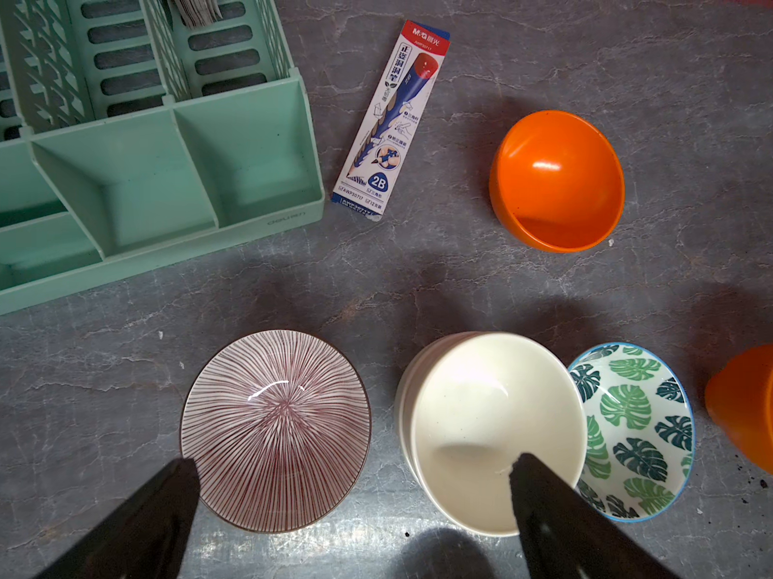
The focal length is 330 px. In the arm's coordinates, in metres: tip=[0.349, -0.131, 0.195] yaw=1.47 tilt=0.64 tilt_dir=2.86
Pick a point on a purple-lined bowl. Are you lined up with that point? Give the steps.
Purple-lined bowl: pixel (276, 431)
Spot straight below the gripper: (327, 393)
Gap right in the image ≈ -0.037 m
Gap up in the image ≈ -0.026 m
Image right, in the arm's axes = (cos(yaw), sin(yaw)) = (cos(1.47), sin(1.47)) = (0.101, 0.995)
Image up, in the arm's axes = (-sin(yaw), cos(yaw)) = (-0.995, 0.101)
Move = gap right * image right + gap up * image up = -0.037 * (0.101, 0.995) + (-0.026) * (-0.995, 0.101) = (0.022, -0.039) m
New position = tip + move = (0.349, -0.131) + (0.022, -0.039) = (0.371, -0.170) m
Distance to move = sqrt(0.022^2 + (-0.039)^2) = 0.045 m
Lined up (within 0.02 m)? 0.045 >= 0.02, so no
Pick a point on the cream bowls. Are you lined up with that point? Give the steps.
Cream bowls: pixel (489, 431)
Spot straight below the gripper: (327, 393)
Gap right in the image ≈ 0.123 m
Gap up in the image ≈ -0.029 m
Image right, in the arm's axes = (cos(yaw), sin(yaw)) = (cos(1.47), sin(1.47)) = (0.101, 0.995)
Image up, in the arm's axes = (-sin(yaw), cos(yaw)) = (-0.995, 0.101)
Move = gap right * image right + gap up * image up = 0.123 * (0.101, 0.995) + (-0.029) * (-0.995, 0.101) = (0.041, 0.119) m
New position = tip + move = (0.349, -0.131) + (0.041, 0.119) = (0.390, -0.012) m
Distance to move = sqrt(0.041^2 + 0.119^2) = 0.126 m
Lined up (within 0.02 m)? 0.126 >= 0.02, so no
